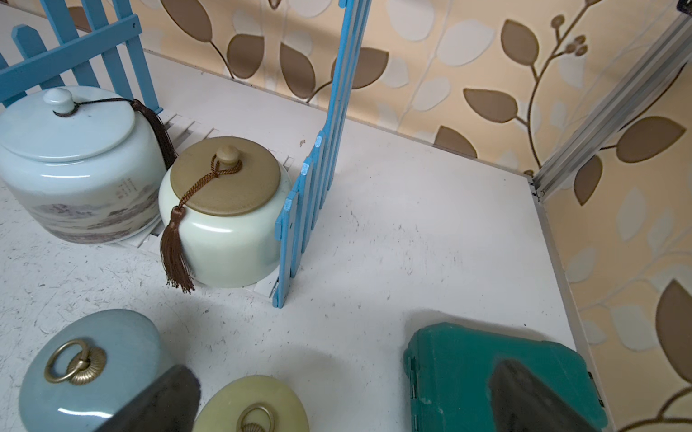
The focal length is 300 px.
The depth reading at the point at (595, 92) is 52 centimetres.
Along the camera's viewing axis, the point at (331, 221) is 44 centimetres out.
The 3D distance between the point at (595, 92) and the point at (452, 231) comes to 34 centimetres.
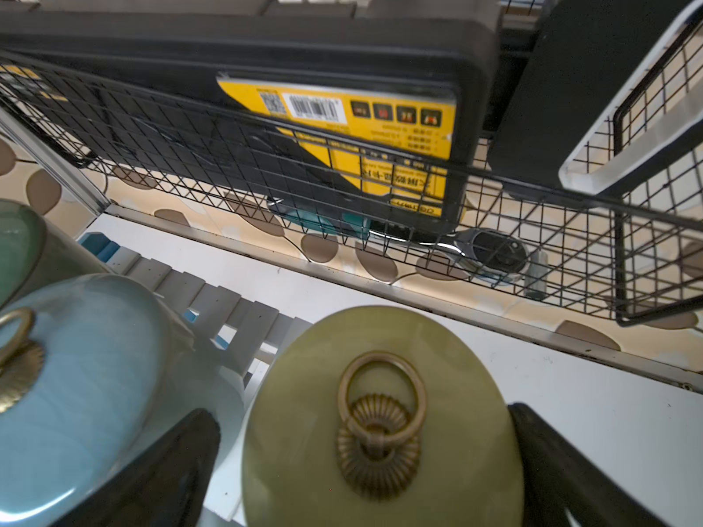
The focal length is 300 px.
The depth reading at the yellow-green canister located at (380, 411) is 7 centimetres.
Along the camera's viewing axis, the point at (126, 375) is 10 centimetres out.
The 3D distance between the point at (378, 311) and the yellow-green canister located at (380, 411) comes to 3 centimetres.
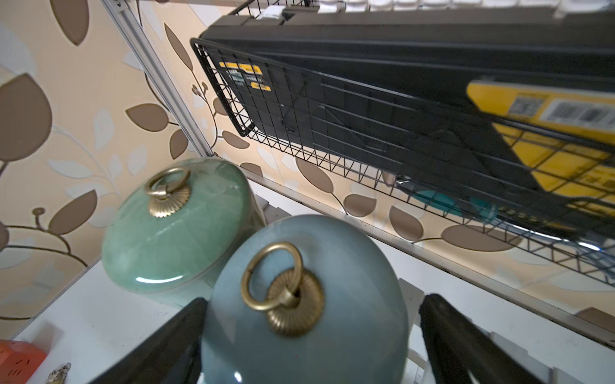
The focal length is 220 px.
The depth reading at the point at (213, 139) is 62 centimetres.
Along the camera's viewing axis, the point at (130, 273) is 10 centimetres out.
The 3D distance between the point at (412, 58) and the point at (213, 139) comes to 63 centimetres.
